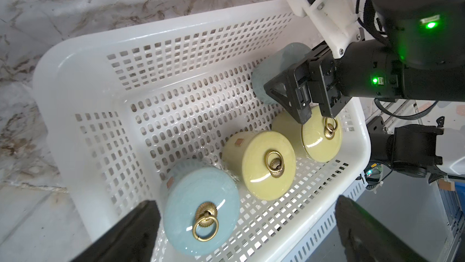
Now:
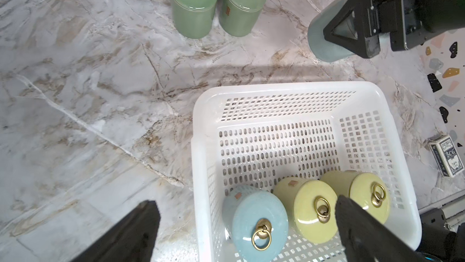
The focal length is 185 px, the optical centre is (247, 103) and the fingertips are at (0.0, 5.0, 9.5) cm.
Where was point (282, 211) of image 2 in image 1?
[228, 182]
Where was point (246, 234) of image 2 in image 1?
[185, 229]
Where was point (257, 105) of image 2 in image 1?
[170, 56]
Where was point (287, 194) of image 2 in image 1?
[234, 156]
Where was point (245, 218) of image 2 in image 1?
[179, 212]
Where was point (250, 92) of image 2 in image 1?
[144, 38]
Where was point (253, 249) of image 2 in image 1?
[196, 242]
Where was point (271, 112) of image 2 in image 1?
[198, 62]
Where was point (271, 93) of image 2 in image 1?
[180, 32]
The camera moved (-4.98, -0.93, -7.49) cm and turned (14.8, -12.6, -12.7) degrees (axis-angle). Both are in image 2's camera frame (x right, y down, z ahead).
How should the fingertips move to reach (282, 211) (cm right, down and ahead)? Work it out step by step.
Same point in image 1: (228, 182)
Lens distortion: small
Corrected for the turn = (228, 182) rotated by (-14.8, 12.6, 12.7) degrees = (244, 243)
Disparity in x = 244 - 282 = -38 px
Pixels from centre = 244 - 247 = -3 px
Depth = (focal length × move right - pixels from centre × move ahead) / disparity = (185 × (-4.98) - (-3) × (-7.49)) / (-38) = (-921.3 - 22.47) / (-38) = -943.77 / (-38) = 24.8 cm
Right of the camera ≈ 4.8 cm
Down from the camera ≈ 13.5 cm
Offset = (right, down, depth) - fingertips = (4.8, 13.5, 24.8) - (0.0, 5.0, 9.5) = (4.8, 8.5, 15.3) cm
Between the fingers? no
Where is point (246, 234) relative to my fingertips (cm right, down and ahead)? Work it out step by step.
Same point in image 1: (185, 229)
Lens distortion: small
Corrected for the turn = (185, 229) rotated by (-14.8, 12.6, 12.7) degrees = (183, 285)
Disparity in x = 183 - 246 = -63 px
Pixels from centre = 183 - 247 = -64 px
Depth = (focal length × move right - pixels from centre × move ahead) / disparity = (185 × (-4.98) - (-64) × (-7.49)) / (-63) = (-921.3 - 479.36) / (-63) = -1400.66 / (-63) = 22.2 cm
Right of the camera ≈ -0.1 cm
Down from the camera ≈ 14.6 cm
Offset = (right, down, depth) - fingertips = (-0.1, 14.6, 22.2) - (0.0, 5.0, 9.5) = (-0.1, 9.6, 12.7) cm
Between the fingers? no
